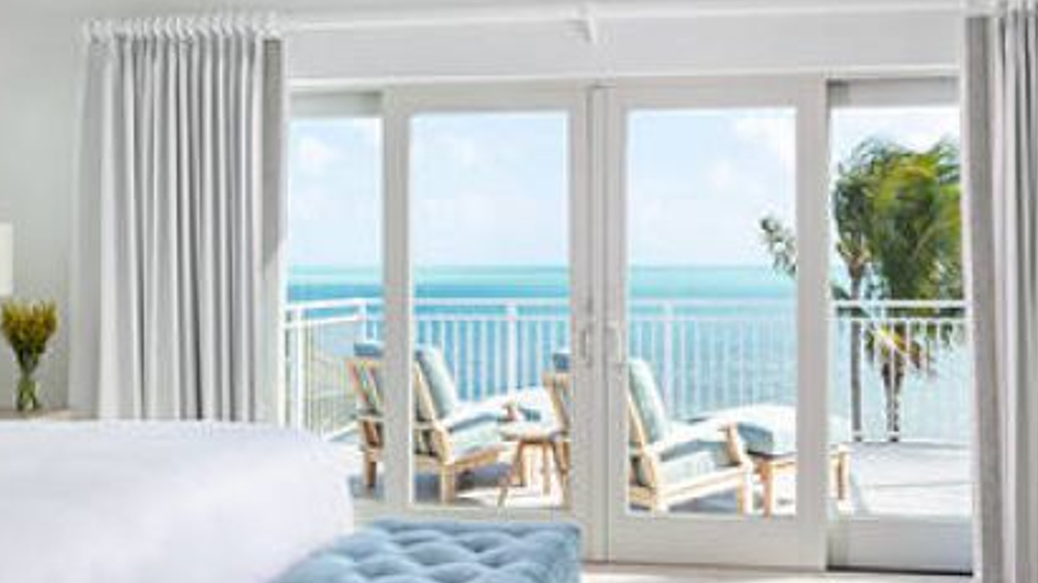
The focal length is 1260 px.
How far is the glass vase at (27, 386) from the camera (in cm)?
489.6
